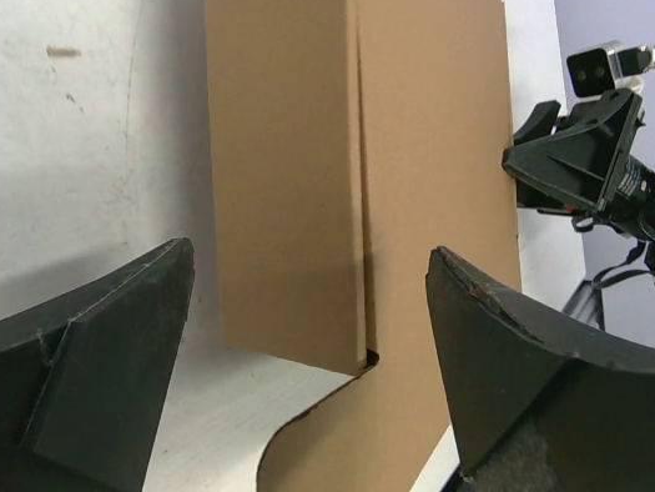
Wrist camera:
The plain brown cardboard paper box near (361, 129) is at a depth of 15.5 cm.
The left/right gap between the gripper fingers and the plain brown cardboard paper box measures 1.6 cm to the right.
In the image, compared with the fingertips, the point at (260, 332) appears lower.
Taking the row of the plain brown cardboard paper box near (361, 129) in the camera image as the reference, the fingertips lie below it.
